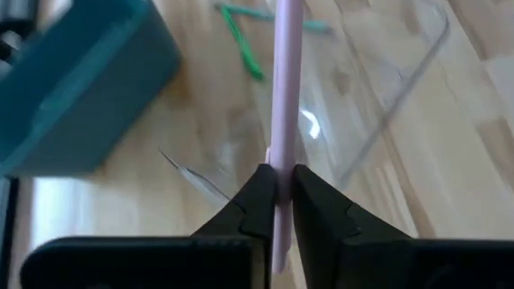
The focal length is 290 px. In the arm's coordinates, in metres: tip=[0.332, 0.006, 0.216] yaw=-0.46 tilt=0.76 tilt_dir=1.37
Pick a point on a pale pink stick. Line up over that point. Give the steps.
Pale pink stick: at (290, 99)
Spot straight below the gripper: (322, 222)
Gap right in the image ~ 0.005 m (measured parallel to the ground, though from here the point appears left of the landing spot)
Gap up in the image ~ 0.021 m
Image right, in the arm's axes = (cos(yaw), sin(yaw)) = (cos(-0.46), sin(-0.46)) = (0.896, -0.444)
Image up, in the arm's axes = (-sin(yaw), cos(yaw)) = (0.444, 0.896)
Move = gap right * image right + gap up * image up = 0.005 * (0.896, -0.444) + 0.021 * (0.444, 0.896) = (0.014, 0.017) m
Target = tip + move = (0.332, 0.006) + (0.014, 0.017) = (0.346, 0.023) m
Length of the move = sqrt(0.014**2 + 0.017**2) = 0.022 m
Lined up to begin with (within 0.02 m)? 0.022 >= 0.02, so no
